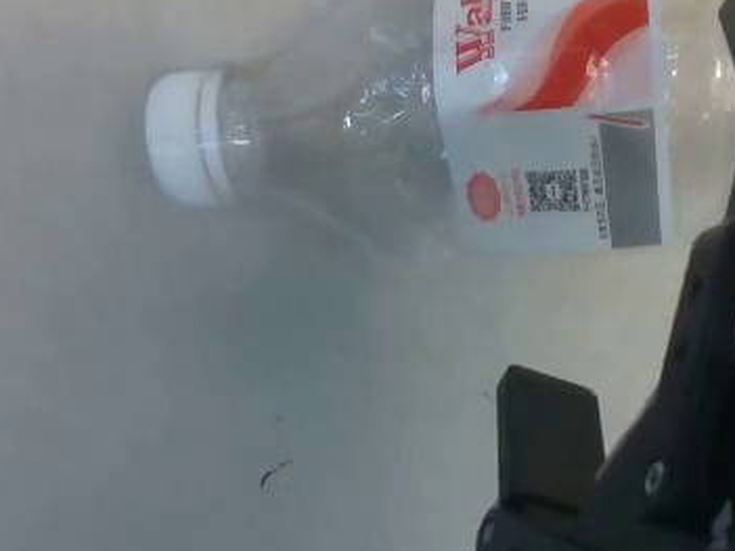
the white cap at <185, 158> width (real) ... 17 millimeters
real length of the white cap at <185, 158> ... 31 millimeters
